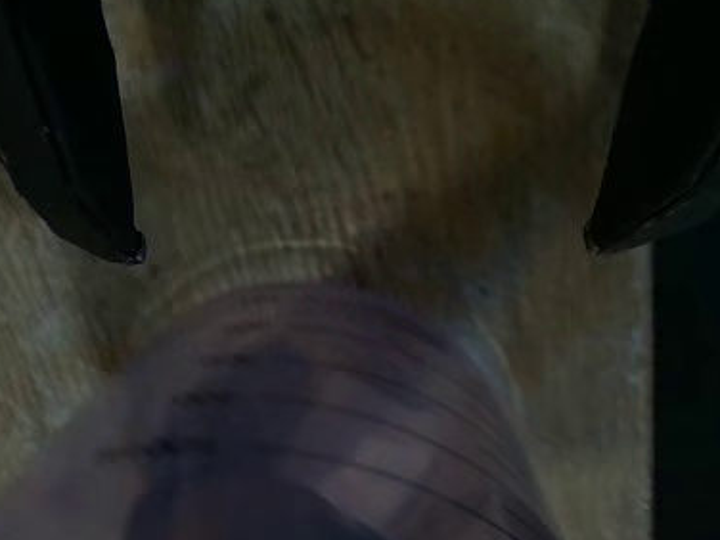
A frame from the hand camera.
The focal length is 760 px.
Input: Depth reading at the spot at pixel (159, 280) (centimeters)?
Output: 17.0
Input: How far from the camera would you say the spot at pixel (14, 397) is (centimeters)?
Output: 17.5
Input: Is the spot at pixel (106, 205) in excess of 20 cm from the lens? Answer yes or no.
Output: no
Input: Distance of the spot at pixel (575, 100) from the lens (centimeters)?
Output: 15.3
Input: Tell which is farther away: the spot at pixel (611, 460) or the spot at pixel (439, 77).
Output: spot at pixel (611, 460)
